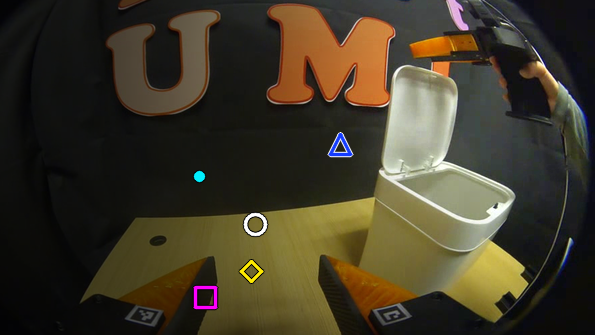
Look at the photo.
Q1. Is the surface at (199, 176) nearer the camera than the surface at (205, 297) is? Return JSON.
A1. {"answer": false}

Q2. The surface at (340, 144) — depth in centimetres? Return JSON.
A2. {"answer_cm": 61.2}

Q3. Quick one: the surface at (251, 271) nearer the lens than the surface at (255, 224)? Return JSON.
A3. {"answer": true}

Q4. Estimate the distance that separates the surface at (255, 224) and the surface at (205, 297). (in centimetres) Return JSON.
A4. {"answer_cm": 54.5}

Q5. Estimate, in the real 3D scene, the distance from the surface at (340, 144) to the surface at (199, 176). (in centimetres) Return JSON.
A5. {"answer_cm": 41.0}

